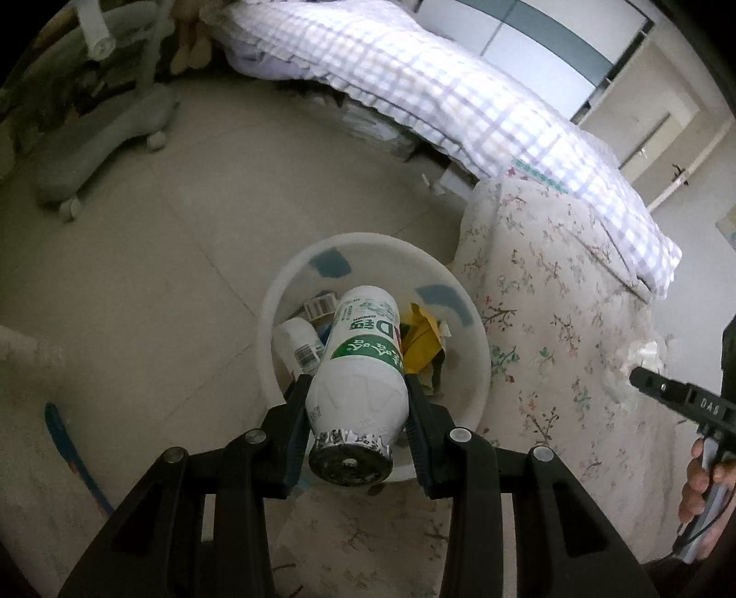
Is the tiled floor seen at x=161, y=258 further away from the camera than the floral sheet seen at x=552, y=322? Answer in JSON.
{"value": true}
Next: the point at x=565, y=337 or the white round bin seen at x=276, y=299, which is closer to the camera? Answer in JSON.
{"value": "white round bin seen at x=276, y=299"}
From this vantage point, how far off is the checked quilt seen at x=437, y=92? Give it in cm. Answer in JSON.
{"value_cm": 37.8}
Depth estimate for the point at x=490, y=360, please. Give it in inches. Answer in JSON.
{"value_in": 7.7}
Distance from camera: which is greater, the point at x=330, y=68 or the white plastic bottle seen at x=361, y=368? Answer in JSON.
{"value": "point at x=330, y=68"}
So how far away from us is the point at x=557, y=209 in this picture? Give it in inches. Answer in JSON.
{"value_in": 12.1}
